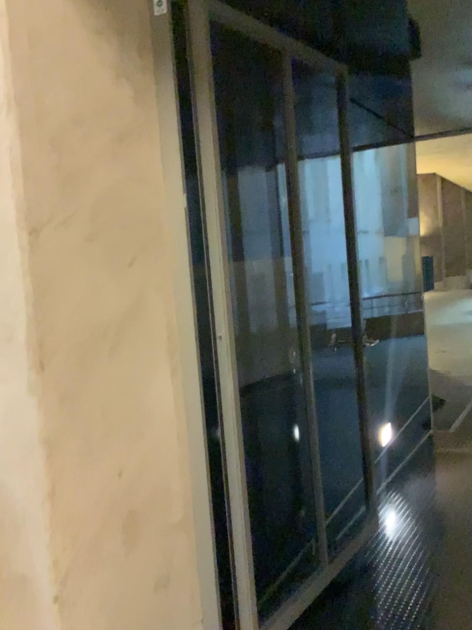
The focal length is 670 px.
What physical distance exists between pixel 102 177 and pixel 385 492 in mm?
2491

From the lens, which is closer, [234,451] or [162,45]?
[162,45]

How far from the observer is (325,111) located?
11.3 feet

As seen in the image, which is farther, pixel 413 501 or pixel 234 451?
pixel 413 501

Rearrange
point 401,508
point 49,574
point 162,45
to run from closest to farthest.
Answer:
point 49,574 → point 162,45 → point 401,508

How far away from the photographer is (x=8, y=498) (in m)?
2.05

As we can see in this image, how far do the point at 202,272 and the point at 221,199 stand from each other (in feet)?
0.92

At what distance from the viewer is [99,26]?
7.02 feet

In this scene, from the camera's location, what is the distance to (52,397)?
2.02m

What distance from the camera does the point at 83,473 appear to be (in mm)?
2094

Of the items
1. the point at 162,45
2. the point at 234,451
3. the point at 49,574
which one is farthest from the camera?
the point at 234,451

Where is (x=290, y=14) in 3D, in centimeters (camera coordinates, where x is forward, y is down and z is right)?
(303, -138, 25)

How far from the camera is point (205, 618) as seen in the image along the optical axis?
250cm

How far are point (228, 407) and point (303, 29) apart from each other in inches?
74.1

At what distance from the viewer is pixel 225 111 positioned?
2.62 meters

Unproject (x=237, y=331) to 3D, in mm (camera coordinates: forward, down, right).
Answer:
(2529, 63, 5)

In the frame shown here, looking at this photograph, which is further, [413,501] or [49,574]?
[413,501]

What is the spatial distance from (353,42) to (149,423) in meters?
2.37

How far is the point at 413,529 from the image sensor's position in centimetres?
354

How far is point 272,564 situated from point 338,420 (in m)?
0.88

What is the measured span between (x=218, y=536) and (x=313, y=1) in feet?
8.03

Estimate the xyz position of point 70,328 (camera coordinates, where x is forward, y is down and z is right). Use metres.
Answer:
(2.06, 0.04, -0.51)

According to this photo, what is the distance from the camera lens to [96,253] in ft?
7.00
